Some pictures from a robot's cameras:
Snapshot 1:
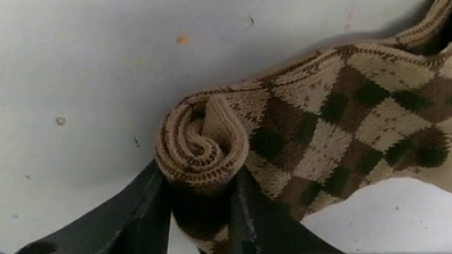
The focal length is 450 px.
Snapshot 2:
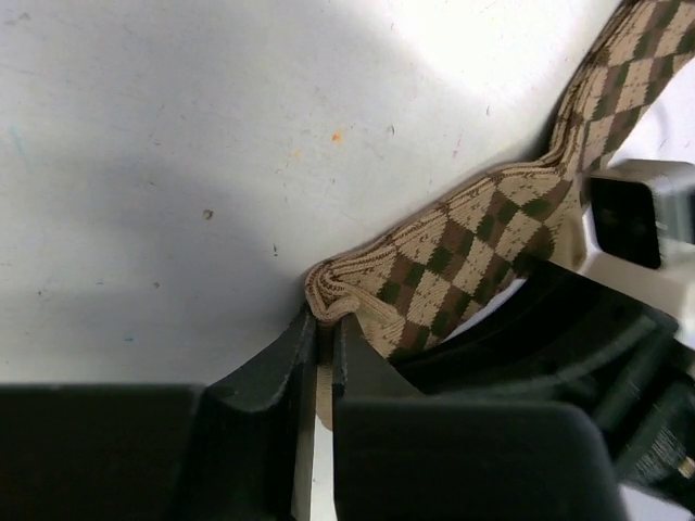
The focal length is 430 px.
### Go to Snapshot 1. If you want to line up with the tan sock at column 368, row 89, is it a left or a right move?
right

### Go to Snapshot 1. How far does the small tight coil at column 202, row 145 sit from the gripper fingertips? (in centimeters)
1.9

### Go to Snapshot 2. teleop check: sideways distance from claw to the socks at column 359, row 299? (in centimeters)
right by 1.0

